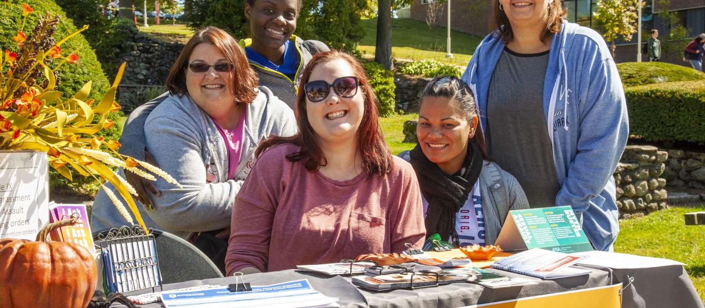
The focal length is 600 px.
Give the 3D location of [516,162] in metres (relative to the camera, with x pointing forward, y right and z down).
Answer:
(3.20, 0.87, 0.05)

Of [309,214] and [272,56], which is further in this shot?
[272,56]

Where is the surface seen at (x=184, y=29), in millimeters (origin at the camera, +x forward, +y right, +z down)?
(19641, -5454, -4054)

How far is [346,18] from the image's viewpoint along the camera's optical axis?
51.9 feet

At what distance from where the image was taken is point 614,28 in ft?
72.8

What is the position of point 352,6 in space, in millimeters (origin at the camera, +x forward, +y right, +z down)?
(16203, 5, -3964)

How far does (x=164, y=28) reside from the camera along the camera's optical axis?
2483cm

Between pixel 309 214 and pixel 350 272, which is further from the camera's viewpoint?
pixel 309 214

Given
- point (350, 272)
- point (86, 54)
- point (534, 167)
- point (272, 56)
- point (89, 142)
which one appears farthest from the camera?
point (86, 54)

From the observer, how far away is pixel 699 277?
5332mm

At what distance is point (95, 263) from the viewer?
59.9 inches

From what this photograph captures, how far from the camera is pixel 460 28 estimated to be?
127ft

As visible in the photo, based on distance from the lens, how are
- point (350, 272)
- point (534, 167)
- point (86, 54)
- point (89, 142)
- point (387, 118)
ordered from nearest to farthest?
point (89, 142)
point (350, 272)
point (534, 167)
point (86, 54)
point (387, 118)

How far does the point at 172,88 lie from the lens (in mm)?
3057

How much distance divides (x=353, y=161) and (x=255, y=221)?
0.48 m

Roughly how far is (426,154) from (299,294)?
5.07 ft

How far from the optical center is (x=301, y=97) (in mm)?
2561

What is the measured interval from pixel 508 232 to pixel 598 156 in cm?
78

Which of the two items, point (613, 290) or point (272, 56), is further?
point (272, 56)

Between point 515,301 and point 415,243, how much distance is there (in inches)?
28.0

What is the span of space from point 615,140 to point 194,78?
6.77 ft

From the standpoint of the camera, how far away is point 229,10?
44.7ft

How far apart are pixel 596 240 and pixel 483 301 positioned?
1.46 m
